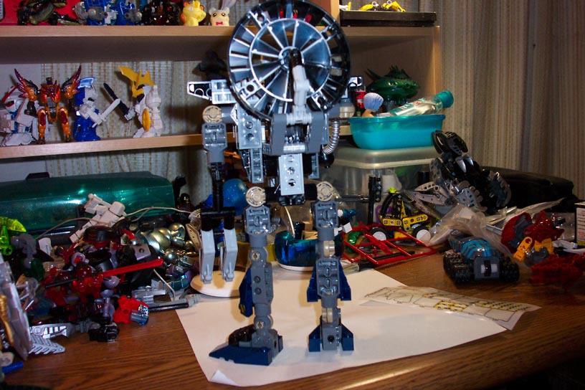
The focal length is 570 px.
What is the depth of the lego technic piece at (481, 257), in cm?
57.8
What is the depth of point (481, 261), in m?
0.56
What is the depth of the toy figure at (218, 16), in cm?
90.0
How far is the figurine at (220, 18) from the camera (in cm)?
90.0
